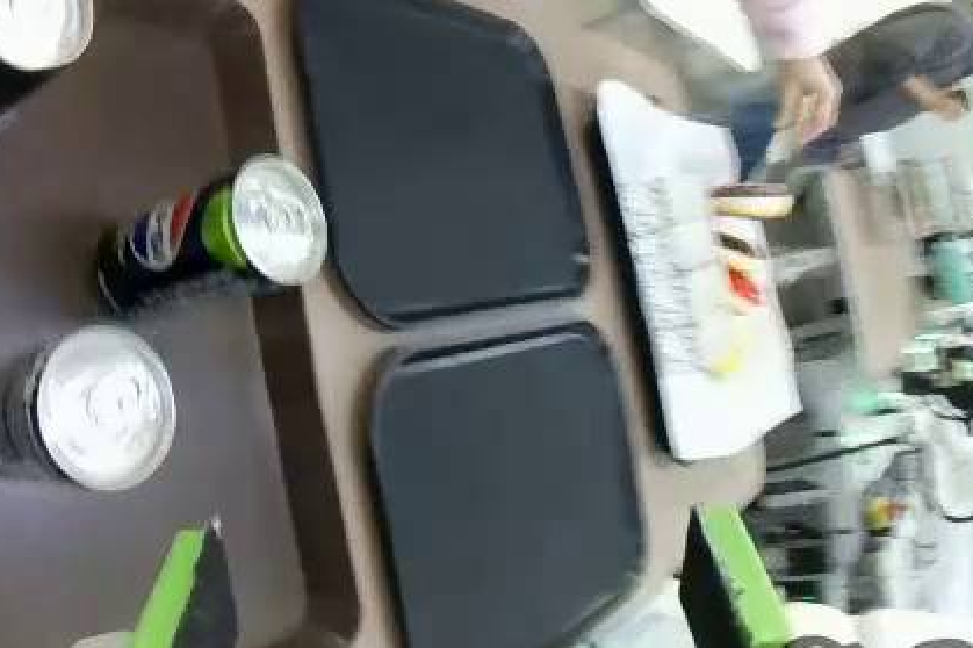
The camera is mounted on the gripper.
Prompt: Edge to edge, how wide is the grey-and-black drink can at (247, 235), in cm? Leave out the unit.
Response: 4.5

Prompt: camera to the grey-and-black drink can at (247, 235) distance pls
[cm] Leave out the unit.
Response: 32.9

